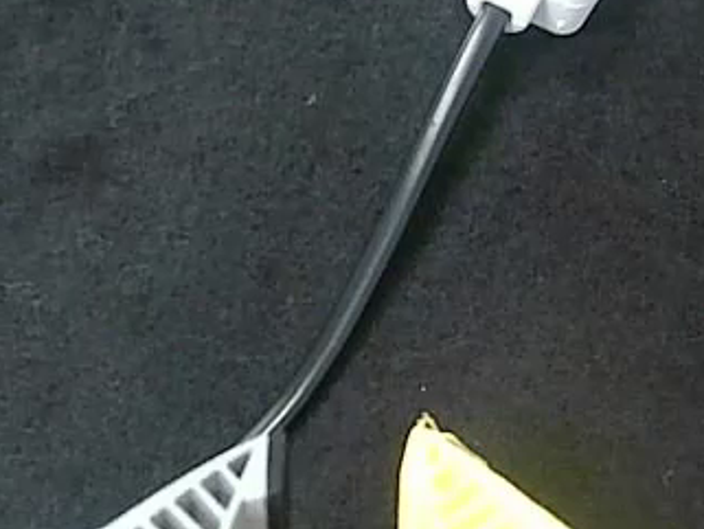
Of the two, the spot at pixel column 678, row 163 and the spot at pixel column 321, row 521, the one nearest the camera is the spot at pixel column 321, row 521.
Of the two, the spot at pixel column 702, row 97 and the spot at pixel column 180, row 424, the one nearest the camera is the spot at pixel column 180, row 424.
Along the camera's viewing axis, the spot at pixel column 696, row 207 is 17.5 centimetres out.
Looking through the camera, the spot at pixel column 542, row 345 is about 16.5 centimetres away.
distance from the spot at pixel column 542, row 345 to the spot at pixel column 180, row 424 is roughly 6.0 centimetres
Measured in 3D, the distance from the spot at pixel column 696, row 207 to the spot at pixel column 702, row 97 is 2.1 centimetres.
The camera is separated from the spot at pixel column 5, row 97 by 17.3 centimetres.
